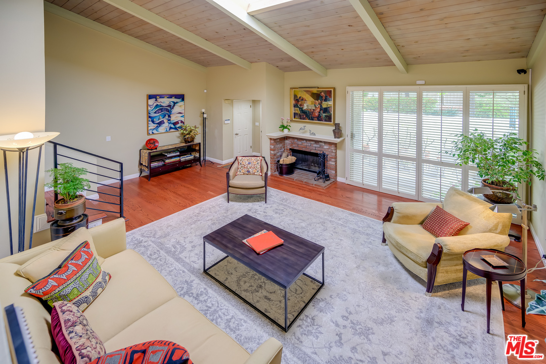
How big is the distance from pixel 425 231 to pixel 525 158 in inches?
66.3

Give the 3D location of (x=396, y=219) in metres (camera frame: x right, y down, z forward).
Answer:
(1.56, 0.47, 3.75)

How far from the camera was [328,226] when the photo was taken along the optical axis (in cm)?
459

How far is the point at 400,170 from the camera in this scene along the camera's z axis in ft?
19.0

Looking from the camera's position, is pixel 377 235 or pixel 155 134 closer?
pixel 377 235

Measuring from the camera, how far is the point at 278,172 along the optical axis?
7484mm

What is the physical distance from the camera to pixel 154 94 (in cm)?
704

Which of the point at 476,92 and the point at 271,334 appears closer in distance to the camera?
the point at 271,334

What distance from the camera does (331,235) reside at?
14.1 ft

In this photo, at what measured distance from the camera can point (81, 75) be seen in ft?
18.9

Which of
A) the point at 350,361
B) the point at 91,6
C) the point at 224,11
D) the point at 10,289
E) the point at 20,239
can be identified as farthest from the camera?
the point at 91,6

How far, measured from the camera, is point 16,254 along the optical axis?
2.36 m

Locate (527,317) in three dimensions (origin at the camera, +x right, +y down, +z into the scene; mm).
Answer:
(2345, 1251, 2734)

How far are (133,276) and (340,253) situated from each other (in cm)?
245

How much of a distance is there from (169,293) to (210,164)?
6.19m

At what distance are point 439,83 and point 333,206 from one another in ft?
9.20

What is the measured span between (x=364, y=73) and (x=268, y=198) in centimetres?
321

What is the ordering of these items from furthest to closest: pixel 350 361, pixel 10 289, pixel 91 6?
1. pixel 91 6
2. pixel 350 361
3. pixel 10 289

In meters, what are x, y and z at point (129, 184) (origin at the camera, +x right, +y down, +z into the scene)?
(-3.17, 0.06, 6.54)

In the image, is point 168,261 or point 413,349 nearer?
point 413,349

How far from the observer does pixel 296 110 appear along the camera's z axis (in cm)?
743

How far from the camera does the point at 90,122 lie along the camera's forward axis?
6066mm

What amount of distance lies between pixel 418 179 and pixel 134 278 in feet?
16.5
